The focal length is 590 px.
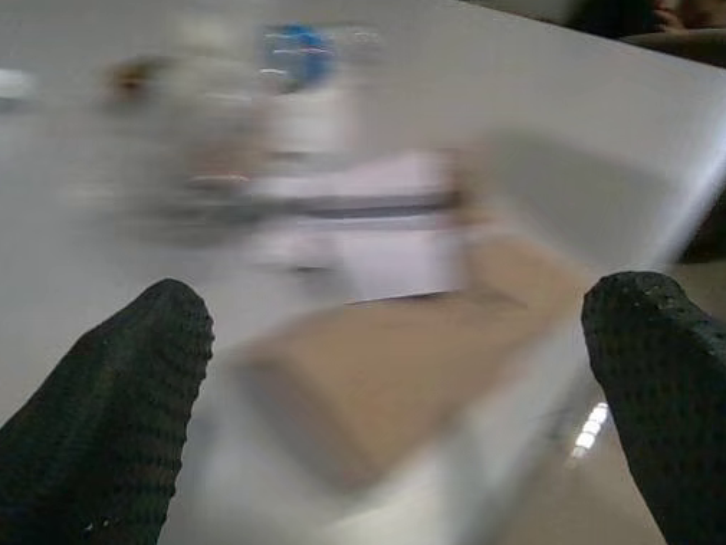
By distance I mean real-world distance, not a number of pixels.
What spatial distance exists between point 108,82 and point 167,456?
365 mm

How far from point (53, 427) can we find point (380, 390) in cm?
13.3

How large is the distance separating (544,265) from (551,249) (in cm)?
2.0

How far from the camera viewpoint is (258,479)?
6.16 inches

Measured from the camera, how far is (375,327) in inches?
8.32

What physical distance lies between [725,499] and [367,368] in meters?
0.133

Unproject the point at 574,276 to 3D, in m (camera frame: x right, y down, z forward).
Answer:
(0.095, 0.002, 0.265)

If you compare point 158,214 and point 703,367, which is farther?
point 158,214

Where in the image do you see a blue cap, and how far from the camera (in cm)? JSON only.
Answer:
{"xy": [299, 53], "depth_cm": 39.2}

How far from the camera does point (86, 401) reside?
0.210ft

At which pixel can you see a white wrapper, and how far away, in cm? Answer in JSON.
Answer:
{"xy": [367, 213], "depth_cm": 26.0}

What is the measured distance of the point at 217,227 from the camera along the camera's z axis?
24.8 cm

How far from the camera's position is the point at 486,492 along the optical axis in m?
0.166

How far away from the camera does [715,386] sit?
68mm

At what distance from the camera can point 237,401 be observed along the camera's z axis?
0.569ft

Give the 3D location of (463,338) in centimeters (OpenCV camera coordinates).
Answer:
(3.6, 2.4, 21.5)

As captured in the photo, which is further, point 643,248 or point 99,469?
point 643,248

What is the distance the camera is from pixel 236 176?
0.254 metres

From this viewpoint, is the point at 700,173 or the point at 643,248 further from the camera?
the point at 700,173
